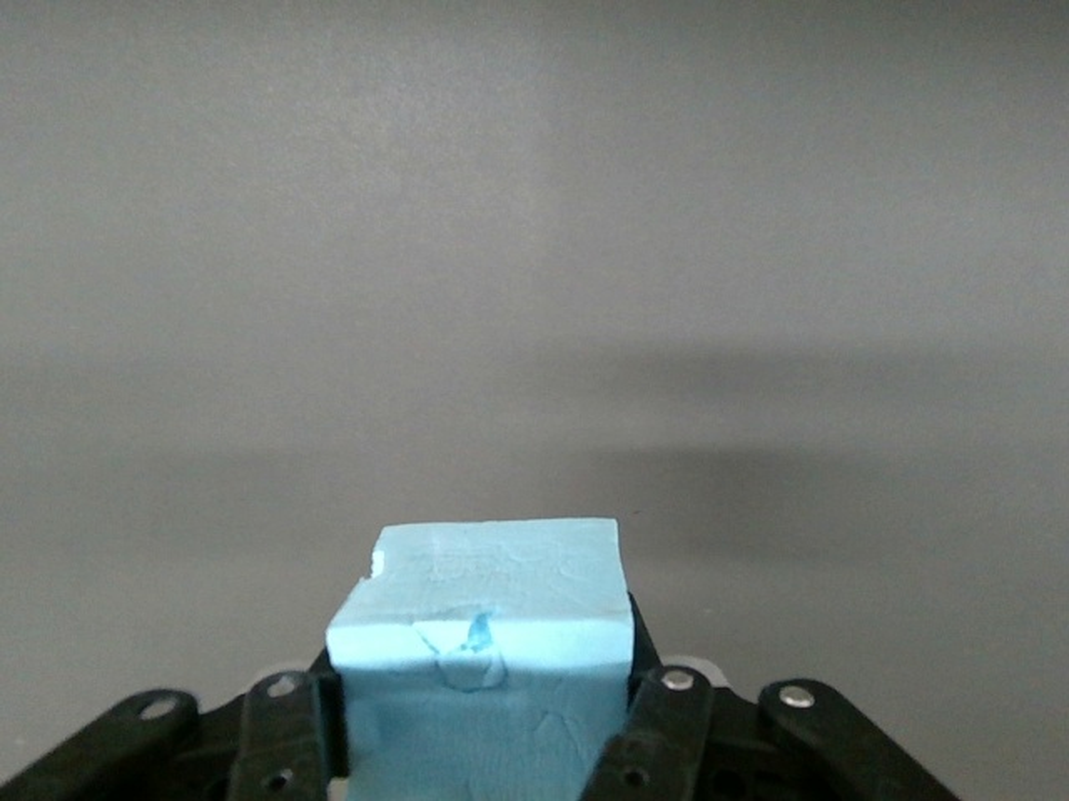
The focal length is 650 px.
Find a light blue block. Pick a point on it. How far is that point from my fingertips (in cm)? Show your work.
Where the fingertips would meet: pixel (499, 652), depth ≈ 16.4 cm
Light blue block: pixel (480, 649), depth ≈ 11.9 cm
Ahead = object depth - fingertip depth = 11.9 - 16.4 = -4.5 cm
Right of the fingertips ≈ -0.1 cm
Down from the fingertips ≈ -1.8 cm
Total distance = √(ahead² + right² + down²) = √((-4.5)² + (-0.1)² + (-1.8)²) = 4.8 cm
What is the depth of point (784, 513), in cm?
40.3
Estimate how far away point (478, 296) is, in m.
0.38
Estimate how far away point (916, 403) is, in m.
0.38
